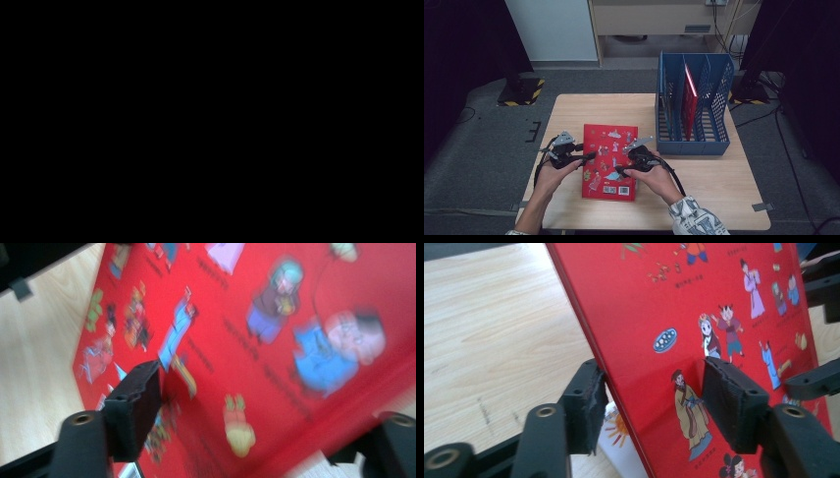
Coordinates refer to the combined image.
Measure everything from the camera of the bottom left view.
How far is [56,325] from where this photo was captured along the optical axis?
254mm

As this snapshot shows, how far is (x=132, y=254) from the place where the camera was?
0.447 feet

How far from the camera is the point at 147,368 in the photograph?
0.091 m

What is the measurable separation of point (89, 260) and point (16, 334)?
138mm

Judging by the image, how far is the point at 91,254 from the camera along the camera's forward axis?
315mm

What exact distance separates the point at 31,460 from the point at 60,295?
286 millimetres

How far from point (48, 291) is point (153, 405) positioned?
0.305 metres

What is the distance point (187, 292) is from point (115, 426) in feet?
0.232

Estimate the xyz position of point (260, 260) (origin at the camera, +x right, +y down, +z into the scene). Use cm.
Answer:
(2.1, -3.9, 8.3)

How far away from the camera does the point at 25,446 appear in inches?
7.38

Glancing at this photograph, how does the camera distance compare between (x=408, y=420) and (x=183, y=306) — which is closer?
(x=408, y=420)

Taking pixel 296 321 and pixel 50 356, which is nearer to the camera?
pixel 296 321

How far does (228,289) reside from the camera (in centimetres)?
9.2

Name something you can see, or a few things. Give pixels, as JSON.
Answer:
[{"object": "red book", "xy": [275, 340]}]

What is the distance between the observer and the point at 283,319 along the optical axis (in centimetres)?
7.7

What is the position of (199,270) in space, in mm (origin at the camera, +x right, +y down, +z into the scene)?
(-4, -43, 102)

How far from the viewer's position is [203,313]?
10.1 centimetres

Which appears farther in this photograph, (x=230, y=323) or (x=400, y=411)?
(x=400, y=411)
